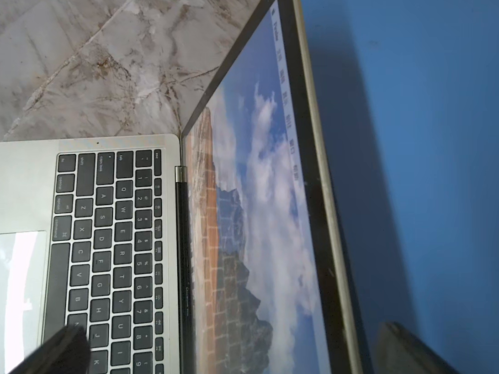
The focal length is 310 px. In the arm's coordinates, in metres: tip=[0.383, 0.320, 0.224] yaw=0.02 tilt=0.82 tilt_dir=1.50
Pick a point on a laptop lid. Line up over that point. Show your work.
Laptop lid: at (271, 360)
Where the gripper would land: (218, 311)
Gap right in the picture: about 0.022 m
Gap up in the picture: about -0.015 m
Picture right, in the arm's axes = (cos(yaw), sin(yaw)) = (cos(0.02), sin(0.02)) = (1.000, 0.020)
Picture up, in the arm's axes = (-sin(yaw), cos(yaw)) = (-0.020, 1.000)
Move = gap right * picture right + gap up * picture up = 0.022 * (1.000, 0.020) + (-0.015) * (-0.020, 1.000) = (0.022, -0.015) m
Goal = tip + move = (0.383, 0.320) + (0.022, -0.015) = (0.405, 0.305) m
Distance to move = sqrt(0.022^2 + (-0.015)^2) = 0.027 m
Lined up before the move (within 0.02 m)? 0.027 >= 0.02, so no
